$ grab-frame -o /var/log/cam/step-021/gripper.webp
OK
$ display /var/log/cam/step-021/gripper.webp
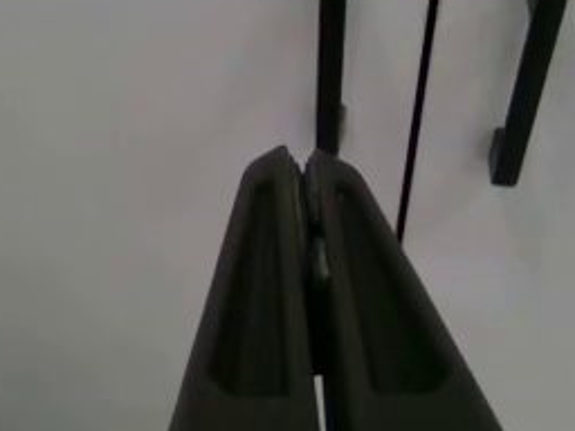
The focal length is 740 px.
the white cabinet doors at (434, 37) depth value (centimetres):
33.2
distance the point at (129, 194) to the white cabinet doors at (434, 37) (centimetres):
19.1
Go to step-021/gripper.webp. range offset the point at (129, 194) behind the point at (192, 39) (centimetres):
7.1
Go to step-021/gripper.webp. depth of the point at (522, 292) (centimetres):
43.1
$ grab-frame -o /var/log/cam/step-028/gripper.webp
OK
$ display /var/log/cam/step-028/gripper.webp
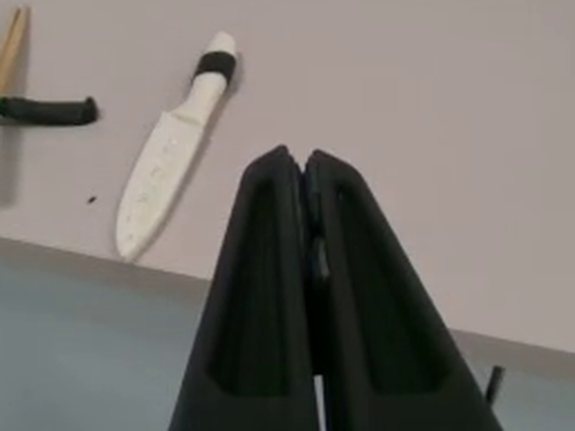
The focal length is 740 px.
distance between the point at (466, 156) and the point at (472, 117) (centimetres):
3.9
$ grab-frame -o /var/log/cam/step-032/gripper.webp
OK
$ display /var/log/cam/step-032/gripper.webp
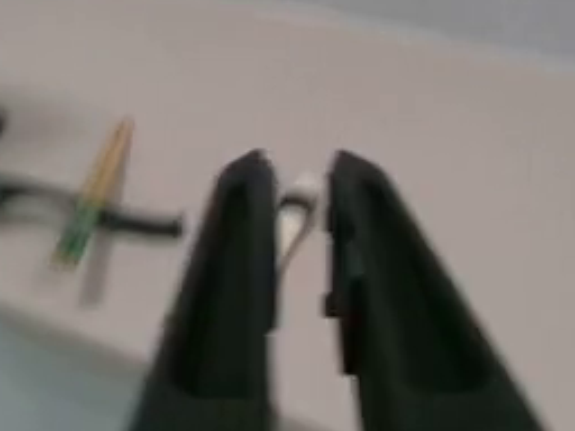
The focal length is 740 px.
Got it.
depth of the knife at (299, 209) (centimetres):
49.3
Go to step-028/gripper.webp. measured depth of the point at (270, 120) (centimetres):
42.1
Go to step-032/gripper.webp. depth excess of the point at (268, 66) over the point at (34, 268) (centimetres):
30.5
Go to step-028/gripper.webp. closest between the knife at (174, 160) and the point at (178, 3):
knife at (174, 160)
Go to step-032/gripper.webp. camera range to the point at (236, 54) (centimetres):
73.7
